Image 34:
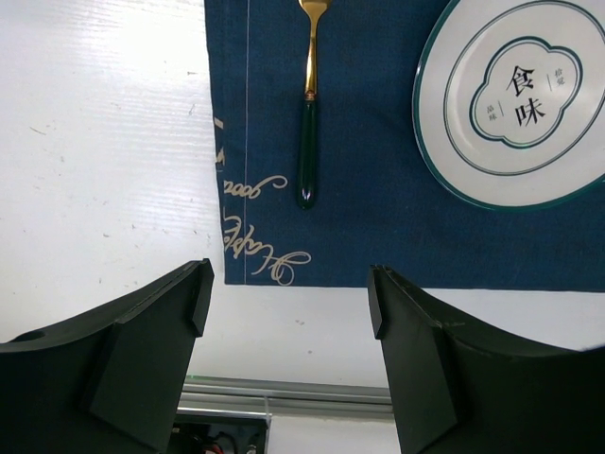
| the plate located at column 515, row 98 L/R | Right. |
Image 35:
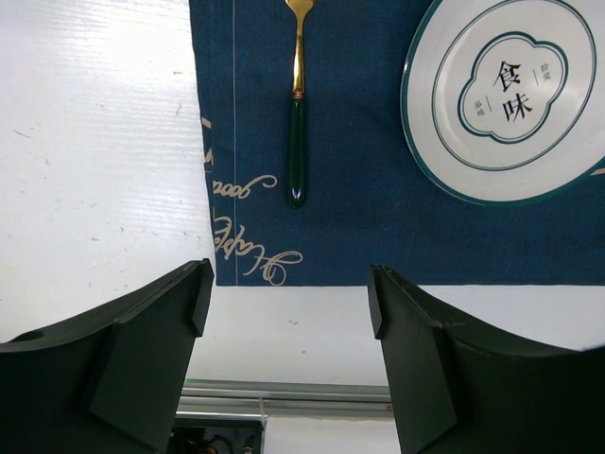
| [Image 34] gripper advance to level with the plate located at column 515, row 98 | 15.9 cm. |
